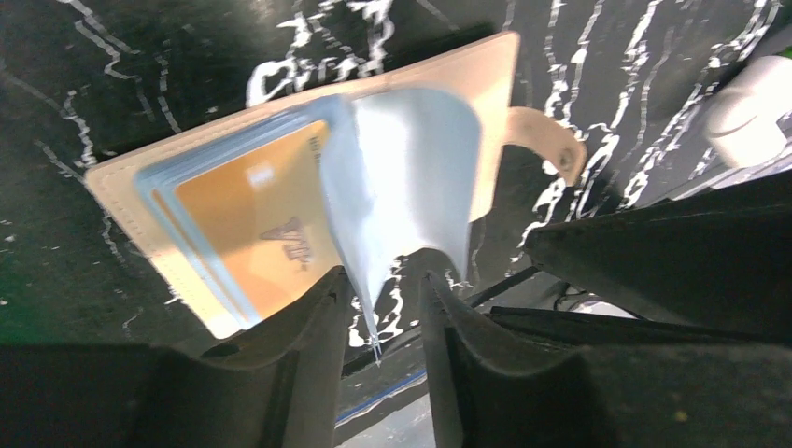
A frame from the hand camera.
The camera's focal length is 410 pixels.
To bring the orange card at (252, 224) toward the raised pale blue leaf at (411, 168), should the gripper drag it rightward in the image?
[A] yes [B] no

[A]

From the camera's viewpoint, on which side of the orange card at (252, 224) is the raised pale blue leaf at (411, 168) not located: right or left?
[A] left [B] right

[A]

